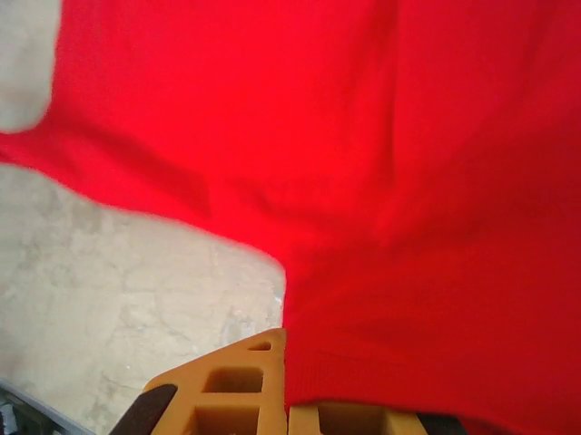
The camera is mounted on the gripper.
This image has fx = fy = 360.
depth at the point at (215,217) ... 24 centimetres
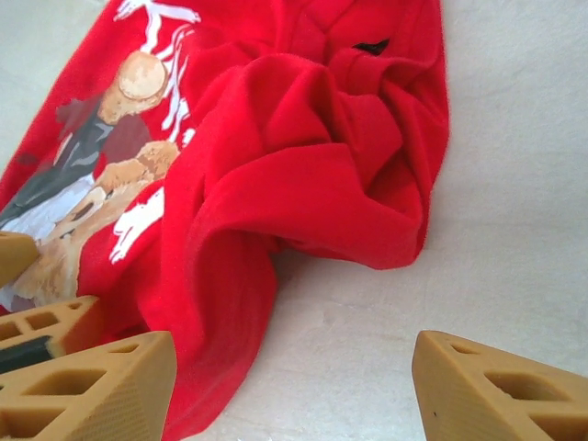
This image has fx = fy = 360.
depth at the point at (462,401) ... 7 centimetres
